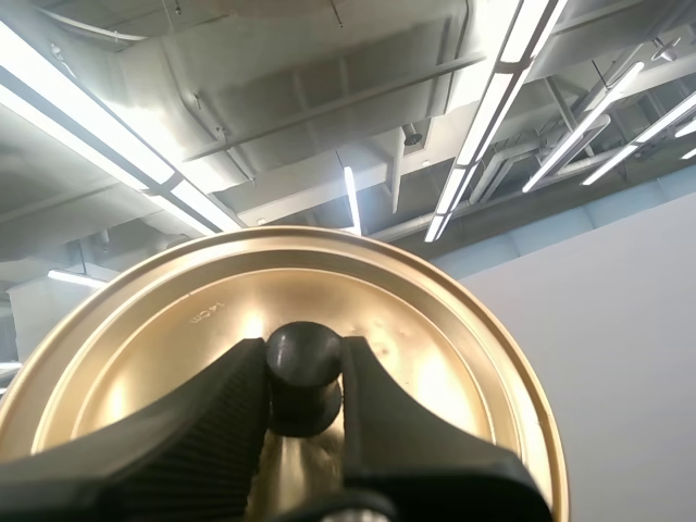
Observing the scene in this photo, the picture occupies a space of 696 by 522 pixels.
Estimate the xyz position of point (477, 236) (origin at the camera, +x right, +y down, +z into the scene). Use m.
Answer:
(1.334, -0.250, 4.627)

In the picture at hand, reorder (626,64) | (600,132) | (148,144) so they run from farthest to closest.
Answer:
(600,132), (626,64), (148,144)

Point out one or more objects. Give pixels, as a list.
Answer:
- lid [457,327]

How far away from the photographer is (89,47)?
5.111 feet

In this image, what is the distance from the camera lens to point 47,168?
65.59 inches

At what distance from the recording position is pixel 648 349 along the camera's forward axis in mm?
495

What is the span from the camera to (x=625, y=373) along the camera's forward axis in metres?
0.493

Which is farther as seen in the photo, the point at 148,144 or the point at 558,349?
the point at 148,144

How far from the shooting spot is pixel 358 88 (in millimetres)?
1847

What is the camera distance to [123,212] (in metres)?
2.188

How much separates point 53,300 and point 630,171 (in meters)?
5.663

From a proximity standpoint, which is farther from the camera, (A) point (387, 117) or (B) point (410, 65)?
(A) point (387, 117)

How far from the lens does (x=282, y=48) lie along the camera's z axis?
60.79 inches

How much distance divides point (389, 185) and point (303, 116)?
1.675 meters

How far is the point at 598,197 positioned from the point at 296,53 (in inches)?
164.58

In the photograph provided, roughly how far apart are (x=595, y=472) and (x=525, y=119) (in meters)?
3.288

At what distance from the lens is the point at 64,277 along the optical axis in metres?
2.525

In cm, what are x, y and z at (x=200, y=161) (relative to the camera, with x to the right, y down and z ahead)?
(-71.5, -45.2, 194.5)
